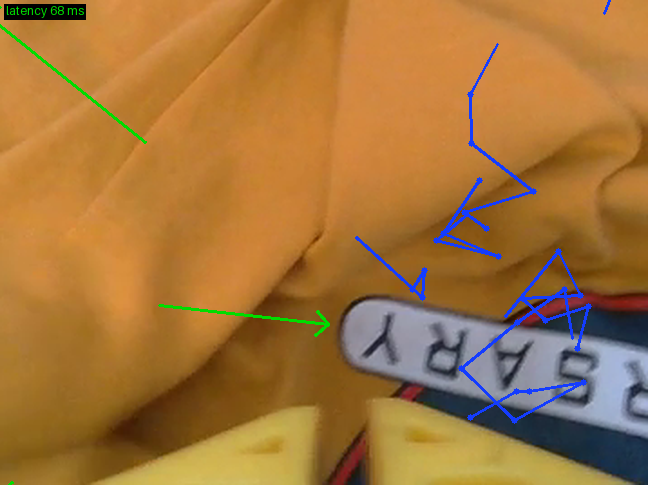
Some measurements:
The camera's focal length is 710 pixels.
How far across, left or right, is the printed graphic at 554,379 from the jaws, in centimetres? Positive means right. +4.6
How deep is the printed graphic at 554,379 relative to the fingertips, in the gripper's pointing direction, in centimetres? 5.1
